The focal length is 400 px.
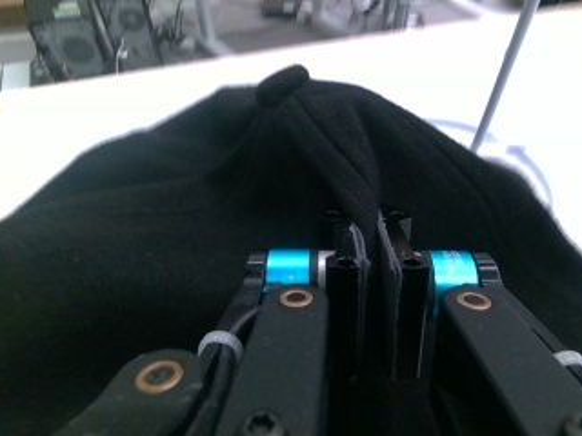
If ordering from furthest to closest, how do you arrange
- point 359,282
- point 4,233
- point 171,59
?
point 171,59 > point 4,233 > point 359,282

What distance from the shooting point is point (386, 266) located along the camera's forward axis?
0.087 metres

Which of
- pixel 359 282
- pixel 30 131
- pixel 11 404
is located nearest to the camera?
pixel 359 282

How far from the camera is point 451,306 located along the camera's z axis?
0.221 ft

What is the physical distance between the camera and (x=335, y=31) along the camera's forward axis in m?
1.849

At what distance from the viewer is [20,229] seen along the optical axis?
0.182 m

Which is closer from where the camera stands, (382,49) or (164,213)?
(164,213)

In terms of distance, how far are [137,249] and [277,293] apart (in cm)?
11.5

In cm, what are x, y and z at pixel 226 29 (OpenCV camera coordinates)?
(-31.3, -92.3, 196.2)

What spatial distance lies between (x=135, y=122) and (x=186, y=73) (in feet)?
0.268

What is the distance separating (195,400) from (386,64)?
0.368 m

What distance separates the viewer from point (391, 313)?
8.4cm

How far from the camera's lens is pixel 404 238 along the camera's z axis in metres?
0.089

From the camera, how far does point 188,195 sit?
19.0cm

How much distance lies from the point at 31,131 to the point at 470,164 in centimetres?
30.0

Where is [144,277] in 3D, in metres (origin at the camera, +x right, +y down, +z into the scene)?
(-0.057, 0.023, 0.160)

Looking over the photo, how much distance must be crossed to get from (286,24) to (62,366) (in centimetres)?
212.9

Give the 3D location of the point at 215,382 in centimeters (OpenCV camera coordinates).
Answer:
(-1.1, 2.4, 5.8)

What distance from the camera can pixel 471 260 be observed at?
0.267 ft

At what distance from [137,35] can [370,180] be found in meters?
1.542

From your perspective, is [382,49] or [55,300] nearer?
[55,300]

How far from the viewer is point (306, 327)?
0.206 ft

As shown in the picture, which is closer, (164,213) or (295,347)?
(295,347)
